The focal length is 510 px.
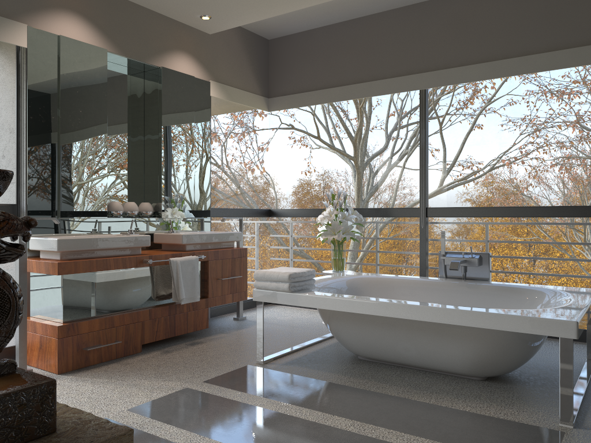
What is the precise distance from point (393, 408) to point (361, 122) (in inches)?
536

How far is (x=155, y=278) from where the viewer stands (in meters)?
3.91

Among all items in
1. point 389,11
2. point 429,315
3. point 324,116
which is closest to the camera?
point 429,315

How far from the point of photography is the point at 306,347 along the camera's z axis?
3.89 meters

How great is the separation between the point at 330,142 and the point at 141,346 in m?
17.0

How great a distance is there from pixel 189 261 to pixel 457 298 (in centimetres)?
206

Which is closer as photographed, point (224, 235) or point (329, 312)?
point (329, 312)

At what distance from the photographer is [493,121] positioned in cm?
623

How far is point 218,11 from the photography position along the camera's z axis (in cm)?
446

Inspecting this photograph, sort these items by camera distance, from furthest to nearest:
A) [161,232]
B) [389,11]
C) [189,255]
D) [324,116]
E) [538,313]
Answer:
[324,116], [389,11], [161,232], [189,255], [538,313]

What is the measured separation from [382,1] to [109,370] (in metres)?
3.90

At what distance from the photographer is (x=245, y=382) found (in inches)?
121

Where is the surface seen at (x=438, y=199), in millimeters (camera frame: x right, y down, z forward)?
(1792, -215, 6419)

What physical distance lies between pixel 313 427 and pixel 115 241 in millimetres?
2001

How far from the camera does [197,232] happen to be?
4689 millimetres

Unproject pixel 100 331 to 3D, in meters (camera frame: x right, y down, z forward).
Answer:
(-1.32, 0.78, 3.47)

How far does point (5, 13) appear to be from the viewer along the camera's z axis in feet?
11.2

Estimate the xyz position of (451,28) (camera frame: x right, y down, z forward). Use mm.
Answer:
(1408, -1694, 4614)

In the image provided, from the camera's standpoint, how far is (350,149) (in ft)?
24.5

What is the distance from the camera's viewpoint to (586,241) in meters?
31.7

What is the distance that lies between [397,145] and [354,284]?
10.8 feet

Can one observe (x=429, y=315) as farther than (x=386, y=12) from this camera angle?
No

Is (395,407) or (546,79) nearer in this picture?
(395,407)
